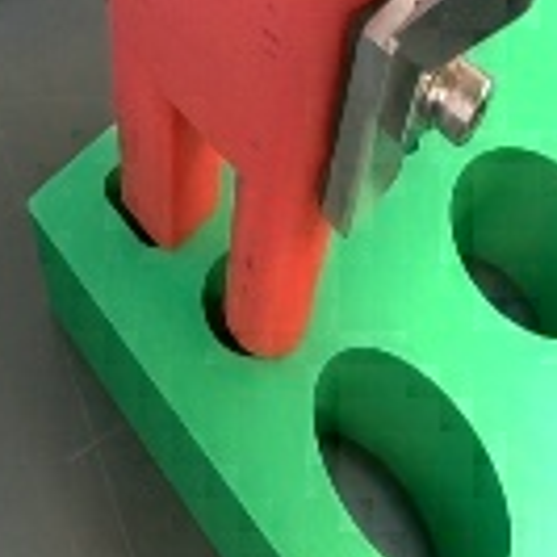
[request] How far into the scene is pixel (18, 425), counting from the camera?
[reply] Depth: 0.212 m.
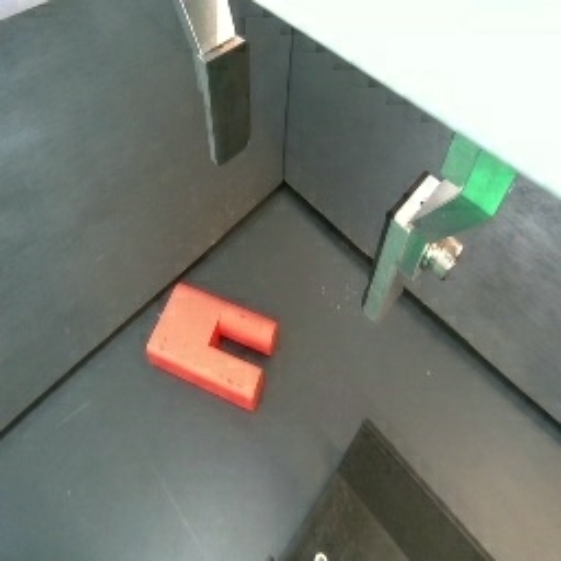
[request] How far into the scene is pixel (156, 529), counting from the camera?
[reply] Depth: 0.253 m.
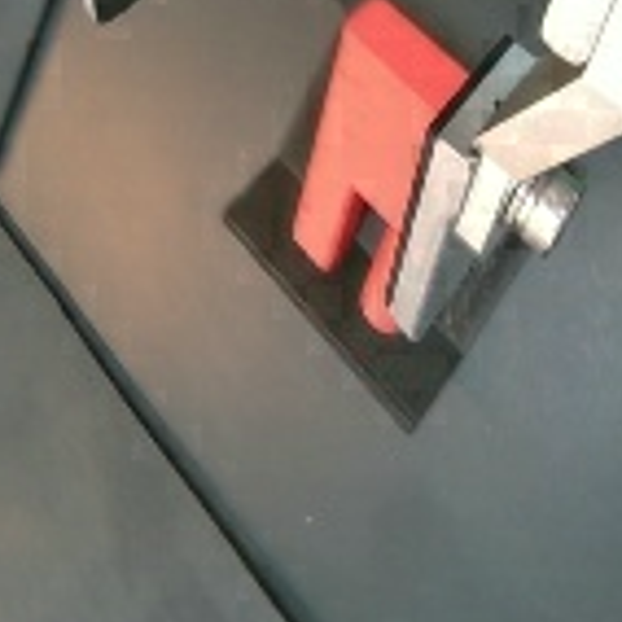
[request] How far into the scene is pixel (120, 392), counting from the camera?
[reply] Depth: 0.421 m.
